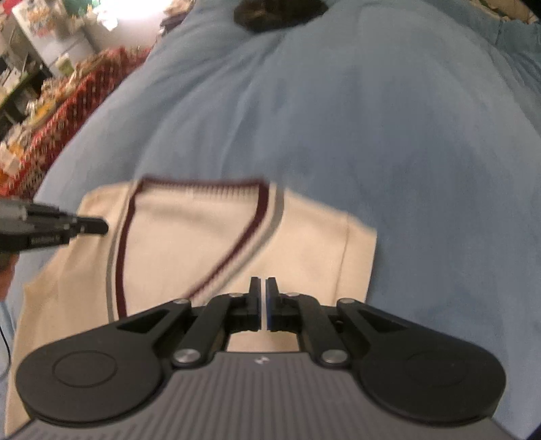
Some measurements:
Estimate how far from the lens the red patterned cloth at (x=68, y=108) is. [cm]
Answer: 88.4 centimeters.
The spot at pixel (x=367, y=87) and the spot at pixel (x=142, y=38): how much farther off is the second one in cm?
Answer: 128.8 centimeters.
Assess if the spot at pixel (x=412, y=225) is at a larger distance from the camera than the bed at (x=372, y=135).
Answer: No.
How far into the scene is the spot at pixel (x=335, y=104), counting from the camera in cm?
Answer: 25.8 centimeters.
